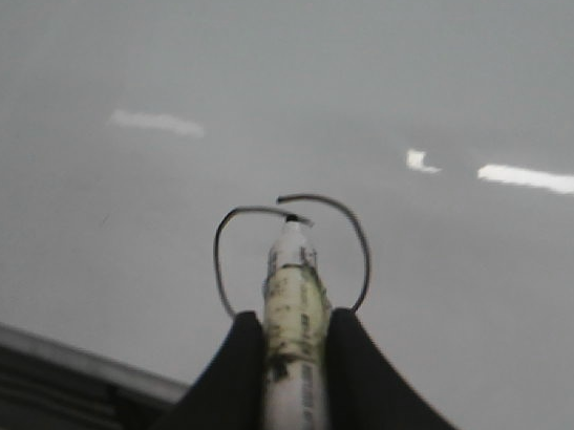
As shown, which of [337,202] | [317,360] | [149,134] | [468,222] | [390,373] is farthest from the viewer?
[149,134]

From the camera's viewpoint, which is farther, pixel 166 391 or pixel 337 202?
pixel 166 391

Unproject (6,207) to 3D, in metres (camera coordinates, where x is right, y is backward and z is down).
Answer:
(-0.251, -0.472, -0.007)

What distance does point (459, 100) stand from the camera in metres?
0.34

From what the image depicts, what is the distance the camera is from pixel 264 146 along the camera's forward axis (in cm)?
39.0

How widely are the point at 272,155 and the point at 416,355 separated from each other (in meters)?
0.18

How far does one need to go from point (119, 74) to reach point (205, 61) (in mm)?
77

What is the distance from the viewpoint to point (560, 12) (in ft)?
1.04

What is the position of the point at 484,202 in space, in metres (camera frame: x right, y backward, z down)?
(0.133, -0.345, -0.008)

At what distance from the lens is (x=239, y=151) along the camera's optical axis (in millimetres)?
397

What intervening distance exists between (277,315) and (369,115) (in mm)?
263

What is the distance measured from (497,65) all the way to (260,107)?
16.7 cm

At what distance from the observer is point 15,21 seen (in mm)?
444

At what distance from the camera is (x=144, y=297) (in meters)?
0.44

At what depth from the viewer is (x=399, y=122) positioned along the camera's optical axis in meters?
0.36

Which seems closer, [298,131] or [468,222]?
[468,222]

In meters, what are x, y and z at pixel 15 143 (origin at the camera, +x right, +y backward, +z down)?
(-0.238, -0.461, -0.063)

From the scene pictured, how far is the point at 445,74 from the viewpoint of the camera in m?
0.34

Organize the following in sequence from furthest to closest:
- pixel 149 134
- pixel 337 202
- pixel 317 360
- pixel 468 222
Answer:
1. pixel 149 134
2. pixel 337 202
3. pixel 468 222
4. pixel 317 360

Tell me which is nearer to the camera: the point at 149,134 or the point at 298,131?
the point at 298,131

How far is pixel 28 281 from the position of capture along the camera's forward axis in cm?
47.4

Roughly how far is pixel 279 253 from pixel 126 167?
31.5 centimetres

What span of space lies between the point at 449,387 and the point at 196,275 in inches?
8.26
